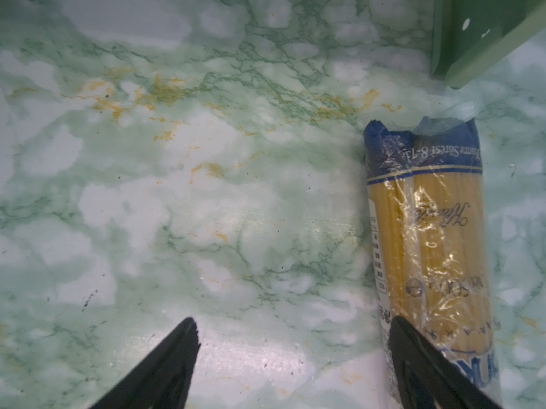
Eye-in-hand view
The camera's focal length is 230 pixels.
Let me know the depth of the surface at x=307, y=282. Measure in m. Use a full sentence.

Measured from the camera, the surface at x=307, y=282 is 0.151 metres away.

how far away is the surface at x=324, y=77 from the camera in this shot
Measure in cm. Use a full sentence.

The surface at x=324, y=77 has a depth from the camera of 15.4 centimetres.

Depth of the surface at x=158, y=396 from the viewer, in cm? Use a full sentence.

Looking through the camera, the surface at x=158, y=396 is about 7.2 centimetres away.

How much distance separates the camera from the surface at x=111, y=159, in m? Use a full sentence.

The camera is separated from the surface at x=111, y=159 by 0.160 metres.

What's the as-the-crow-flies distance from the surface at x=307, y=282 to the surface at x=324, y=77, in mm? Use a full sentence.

The direct distance between the surface at x=307, y=282 and the surface at x=324, y=77 works out to 131 millimetres.

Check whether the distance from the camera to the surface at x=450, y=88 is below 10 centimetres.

No.

